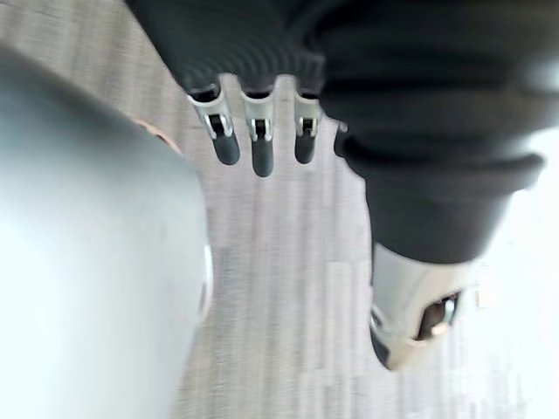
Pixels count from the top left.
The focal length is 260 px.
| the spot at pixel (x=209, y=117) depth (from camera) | 6 in |
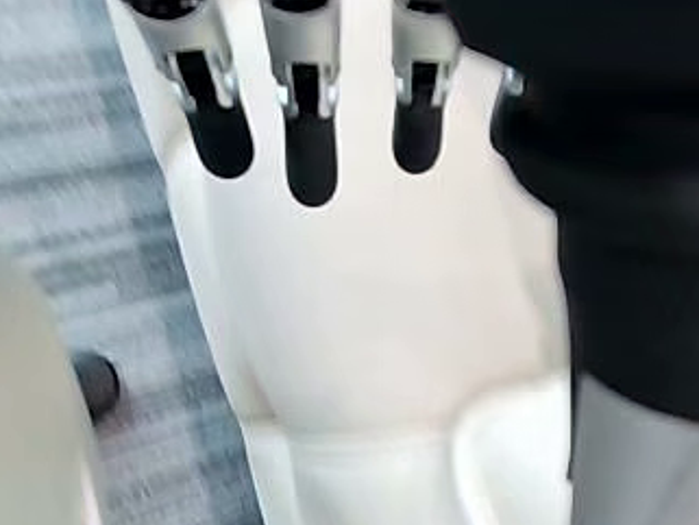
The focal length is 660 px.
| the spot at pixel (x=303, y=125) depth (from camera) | 7 in |
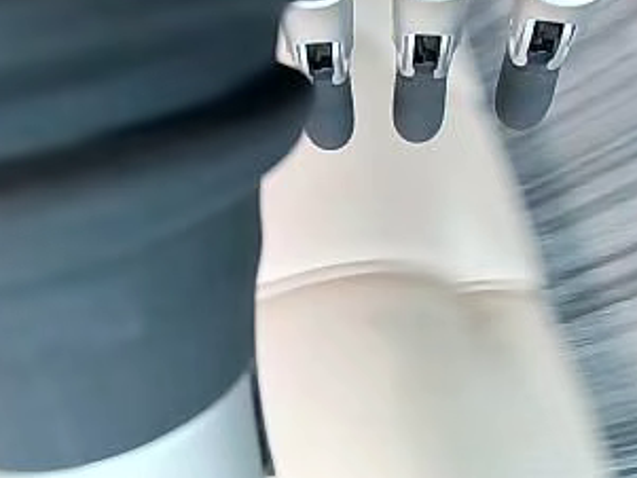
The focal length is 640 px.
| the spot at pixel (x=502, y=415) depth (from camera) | 16 in |
